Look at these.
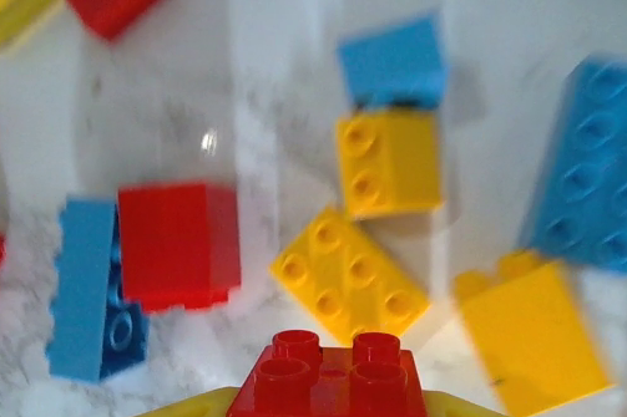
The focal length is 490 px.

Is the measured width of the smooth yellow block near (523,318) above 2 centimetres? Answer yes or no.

Yes.

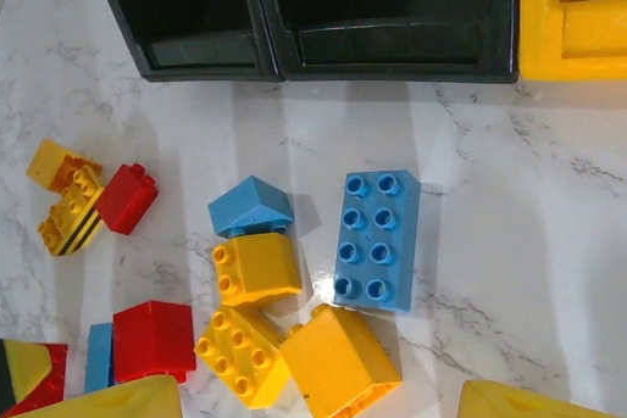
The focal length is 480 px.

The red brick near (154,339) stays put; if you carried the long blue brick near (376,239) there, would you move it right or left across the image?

left

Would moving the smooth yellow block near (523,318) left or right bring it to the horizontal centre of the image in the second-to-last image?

left

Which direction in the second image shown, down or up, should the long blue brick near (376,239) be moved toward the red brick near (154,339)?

down

